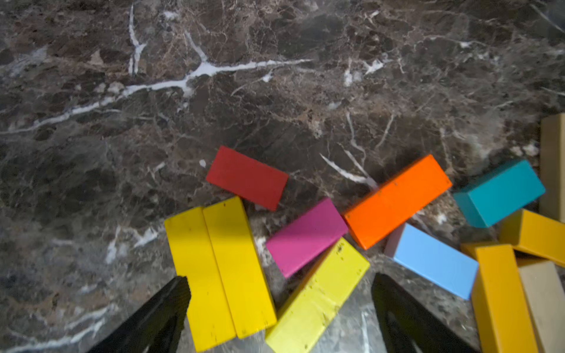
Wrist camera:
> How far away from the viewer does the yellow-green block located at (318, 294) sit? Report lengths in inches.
Estimated at 5.8 inches.
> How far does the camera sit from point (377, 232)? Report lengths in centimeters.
15.5 centimeters or so.
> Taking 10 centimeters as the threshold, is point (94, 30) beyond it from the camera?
Yep.
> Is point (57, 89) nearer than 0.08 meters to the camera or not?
Nope.
